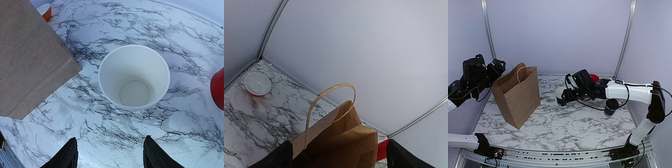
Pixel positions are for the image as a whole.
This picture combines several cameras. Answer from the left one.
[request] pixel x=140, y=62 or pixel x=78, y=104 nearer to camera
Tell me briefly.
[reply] Between pixel x=140, y=62 and pixel x=78, y=104, the one closer to the camera is pixel x=140, y=62.
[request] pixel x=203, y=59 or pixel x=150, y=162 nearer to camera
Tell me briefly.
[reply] Between pixel x=203, y=59 and pixel x=150, y=162, the one closer to the camera is pixel x=150, y=162.
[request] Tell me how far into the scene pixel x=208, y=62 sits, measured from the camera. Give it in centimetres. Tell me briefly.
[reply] In this image, the depth of pixel x=208, y=62 is roughly 24.4 cm.
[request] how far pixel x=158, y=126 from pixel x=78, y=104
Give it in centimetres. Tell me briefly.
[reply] The distance separating pixel x=158, y=126 and pixel x=78, y=104 is roughly 18.8 cm.
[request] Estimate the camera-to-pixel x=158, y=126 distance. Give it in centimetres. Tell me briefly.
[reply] Measured from the camera, pixel x=158, y=126 is 22.7 cm away.
